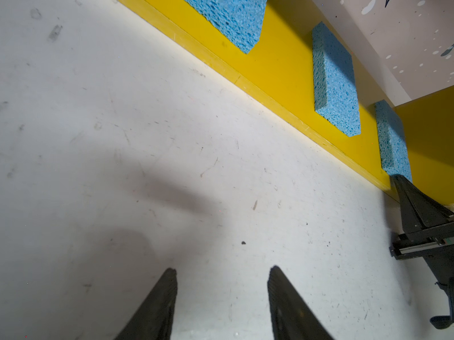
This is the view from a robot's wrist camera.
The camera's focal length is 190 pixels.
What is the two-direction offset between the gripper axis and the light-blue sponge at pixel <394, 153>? right by 10.3 in, down by 1.1 in
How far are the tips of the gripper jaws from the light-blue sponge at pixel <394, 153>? 13.1 in
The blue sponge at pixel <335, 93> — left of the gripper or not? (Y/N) N
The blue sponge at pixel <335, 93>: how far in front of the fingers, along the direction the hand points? 6.5 in
